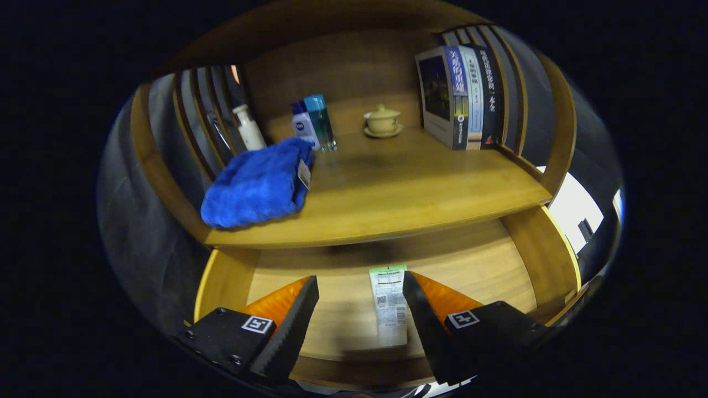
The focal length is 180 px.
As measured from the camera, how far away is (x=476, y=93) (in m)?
0.21

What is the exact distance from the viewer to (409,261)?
27.3cm

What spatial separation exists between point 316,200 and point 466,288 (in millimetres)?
265

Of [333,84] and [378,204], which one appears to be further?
[333,84]

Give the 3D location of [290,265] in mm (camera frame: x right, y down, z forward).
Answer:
(-128, 127, 306)

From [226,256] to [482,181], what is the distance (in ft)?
1.40

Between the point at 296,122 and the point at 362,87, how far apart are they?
0.21 m

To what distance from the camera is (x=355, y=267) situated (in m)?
0.28

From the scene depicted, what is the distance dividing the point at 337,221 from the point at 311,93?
443 millimetres

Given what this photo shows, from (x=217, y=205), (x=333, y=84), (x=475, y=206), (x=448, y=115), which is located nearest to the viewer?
(x=475, y=206)

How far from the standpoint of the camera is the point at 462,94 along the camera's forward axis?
0.22 meters

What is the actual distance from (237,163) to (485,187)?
413mm

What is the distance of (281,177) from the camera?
0.23 metres

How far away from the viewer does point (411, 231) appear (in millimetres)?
174

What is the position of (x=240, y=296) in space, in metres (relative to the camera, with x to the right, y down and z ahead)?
(-0.216, 0.190, 0.238)

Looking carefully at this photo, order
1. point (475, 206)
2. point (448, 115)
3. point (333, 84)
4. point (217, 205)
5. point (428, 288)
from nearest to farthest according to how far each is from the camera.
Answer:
point (428, 288) → point (475, 206) → point (217, 205) → point (448, 115) → point (333, 84)

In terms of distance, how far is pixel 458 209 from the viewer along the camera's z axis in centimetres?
17.9

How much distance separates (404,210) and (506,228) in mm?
252

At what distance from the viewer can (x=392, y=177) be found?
0.832 ft

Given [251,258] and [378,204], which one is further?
[251,258]

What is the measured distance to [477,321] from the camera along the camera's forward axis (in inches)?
2.05

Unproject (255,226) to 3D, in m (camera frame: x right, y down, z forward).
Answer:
(-0.142, 0.033, 0.220)

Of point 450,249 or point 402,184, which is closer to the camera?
point 402,184
